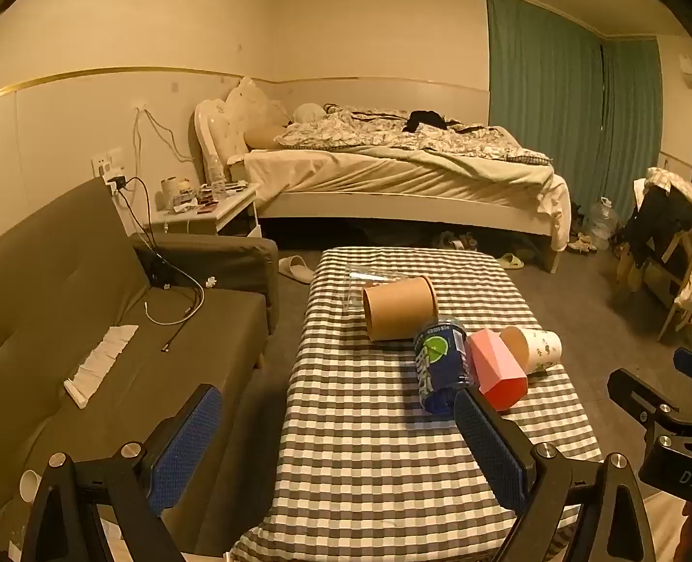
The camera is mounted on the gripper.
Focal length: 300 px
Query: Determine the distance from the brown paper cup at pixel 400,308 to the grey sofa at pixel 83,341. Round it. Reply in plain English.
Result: Roughly 86 centimetres.
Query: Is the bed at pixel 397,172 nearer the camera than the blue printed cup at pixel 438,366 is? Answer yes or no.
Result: no
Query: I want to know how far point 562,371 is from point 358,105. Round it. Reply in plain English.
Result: ~286 centimetres
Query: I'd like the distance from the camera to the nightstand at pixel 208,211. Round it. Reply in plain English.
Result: Estimated at 107 centimetres.
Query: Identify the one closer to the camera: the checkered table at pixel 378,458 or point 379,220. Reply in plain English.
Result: The checkered table at pixel 378,458 is closer.
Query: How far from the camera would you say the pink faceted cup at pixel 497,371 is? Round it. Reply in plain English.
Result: Maybe 29 centimetres.
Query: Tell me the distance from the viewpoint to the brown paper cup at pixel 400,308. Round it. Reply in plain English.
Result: 37 centimetres, roughly.
